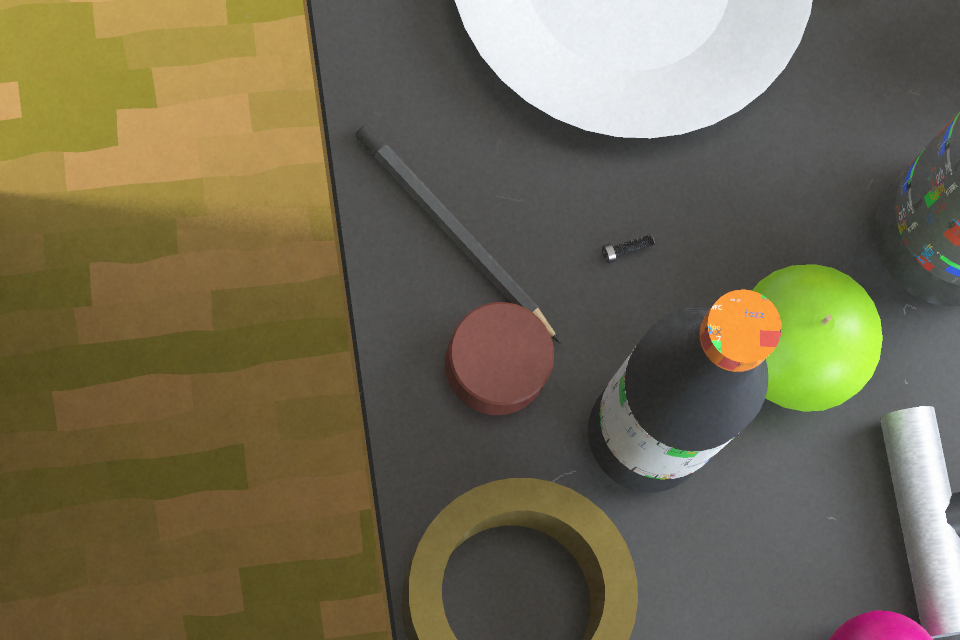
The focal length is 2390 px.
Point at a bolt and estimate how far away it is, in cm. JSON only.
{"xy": [626, 247], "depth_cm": 118.9}
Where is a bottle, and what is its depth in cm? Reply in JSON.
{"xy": [685, 392], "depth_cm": 100.8}
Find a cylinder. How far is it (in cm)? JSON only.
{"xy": [499, 358], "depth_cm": 114.8}
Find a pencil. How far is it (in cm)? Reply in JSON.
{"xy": [448, 223], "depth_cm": 118.1}
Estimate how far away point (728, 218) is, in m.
1.205
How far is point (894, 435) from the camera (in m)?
1.166
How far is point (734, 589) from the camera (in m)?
1.162
